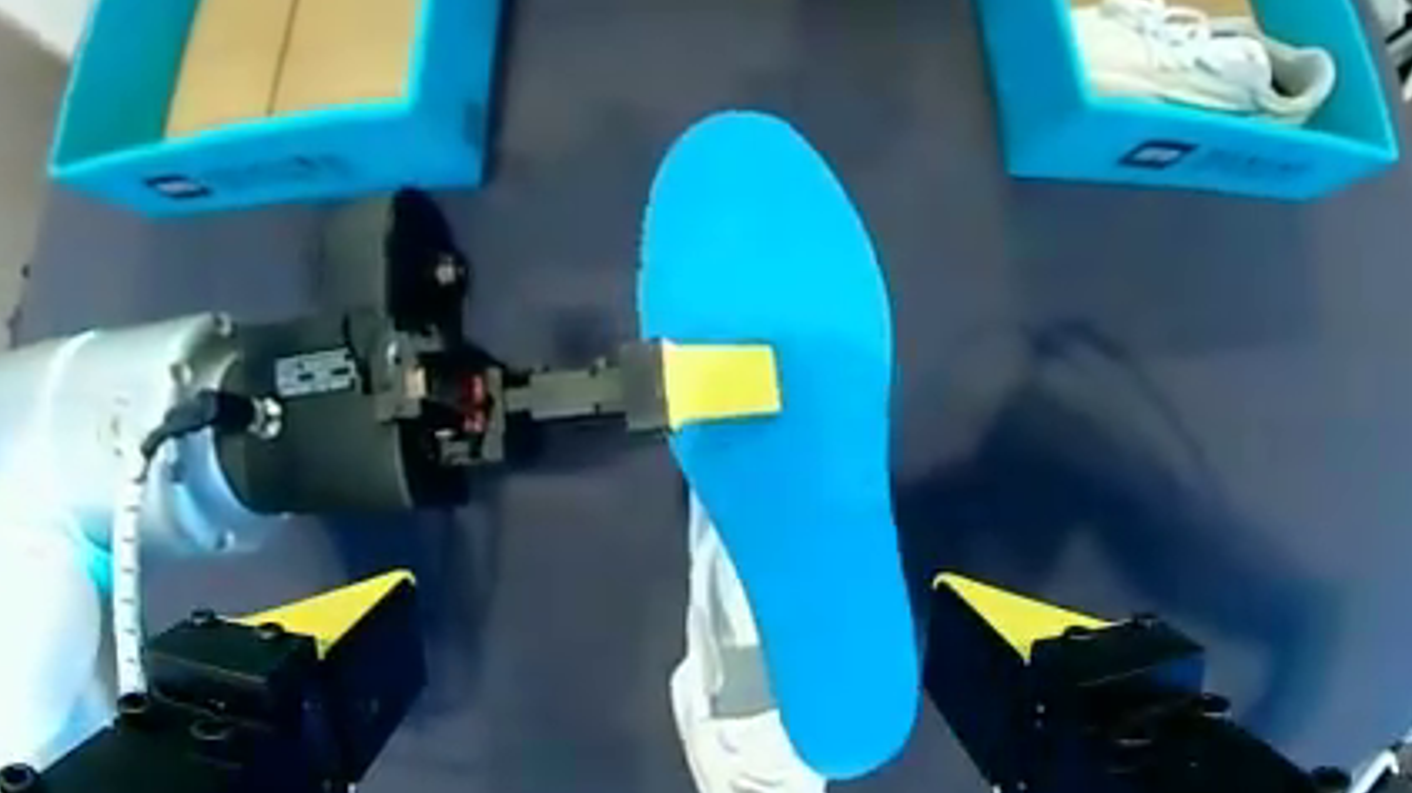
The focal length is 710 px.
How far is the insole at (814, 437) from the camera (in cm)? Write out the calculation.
Real span ≈ 7.1 cm
Endpoints: (684, 470), (889, 419)
Span in pixels = √((889 − 684)² + (470 − 419)²) = 211 px
Depth = focal length × real span ÷ span in pixels = 710 × 7.1 ÷ 211 = 23.9 cm
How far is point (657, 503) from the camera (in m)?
0.486
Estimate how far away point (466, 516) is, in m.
0.492
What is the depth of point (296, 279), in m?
0.523
